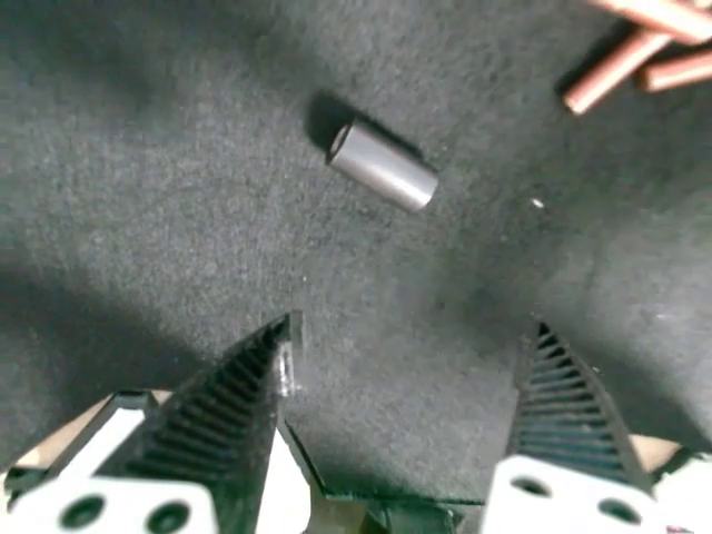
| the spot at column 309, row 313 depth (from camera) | 19.8 cm |
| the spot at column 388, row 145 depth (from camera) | 16.1 cm |
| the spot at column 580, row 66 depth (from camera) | 16.3 cm |
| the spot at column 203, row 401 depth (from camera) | 9.5 cm |
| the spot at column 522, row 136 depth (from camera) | 17.2 cm |
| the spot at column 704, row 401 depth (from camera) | 22.3 cm |
